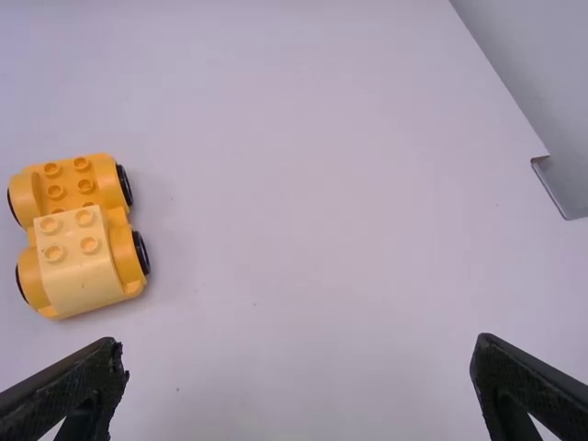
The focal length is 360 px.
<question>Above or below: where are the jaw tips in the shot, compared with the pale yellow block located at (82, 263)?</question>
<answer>below</answer>
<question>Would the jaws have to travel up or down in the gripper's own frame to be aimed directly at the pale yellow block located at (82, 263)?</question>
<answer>down</answer>
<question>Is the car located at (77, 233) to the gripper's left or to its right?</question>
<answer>left</answer>
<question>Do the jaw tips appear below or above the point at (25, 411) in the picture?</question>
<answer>above</answer>
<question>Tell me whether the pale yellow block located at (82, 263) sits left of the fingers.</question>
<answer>yes</answer>
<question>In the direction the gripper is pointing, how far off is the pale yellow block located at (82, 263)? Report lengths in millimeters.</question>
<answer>80mm</answer>
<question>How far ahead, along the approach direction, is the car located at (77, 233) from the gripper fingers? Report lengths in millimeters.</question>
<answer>91mm</answer>
